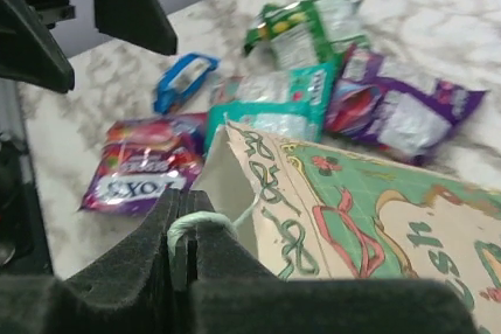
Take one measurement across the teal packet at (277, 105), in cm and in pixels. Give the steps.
Real size ~ 13.7 cm
Endpoints: (209, 112), (329, 101)
Apparent size = sqrt((329 - 209)**2 + (112 - 101)**2) = 121 px
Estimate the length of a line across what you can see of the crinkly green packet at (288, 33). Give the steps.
Real size ~ 14.7 cm
Endpoints: (246, 36), (362, 29)
Apparent size = sqrt((362 - 246)**2 + (36 - 29)**2) = 116 px
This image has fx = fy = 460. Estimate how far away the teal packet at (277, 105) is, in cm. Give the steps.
Distance from the camera = focal length * real size / apparent size = 460 * 13.7 / 121 = 52.1 cm
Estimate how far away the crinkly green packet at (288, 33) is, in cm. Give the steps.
Distance from the camera = focal length * real size / apparent size = 460 * 14.7 / 116 = 58.3 cm
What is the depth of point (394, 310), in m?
0.033
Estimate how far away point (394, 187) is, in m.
0.260
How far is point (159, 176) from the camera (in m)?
0.509
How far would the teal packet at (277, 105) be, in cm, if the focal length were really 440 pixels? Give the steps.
Distance from the camera = focal length * real size / apparent size = 440 * 13.7 / 121 = 49.8 cm
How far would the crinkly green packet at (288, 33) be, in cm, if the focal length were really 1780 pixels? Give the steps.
Distance from the camera = focal length * real size / apparent size = 1780 * 14.7 / 116 = 225.6 cm
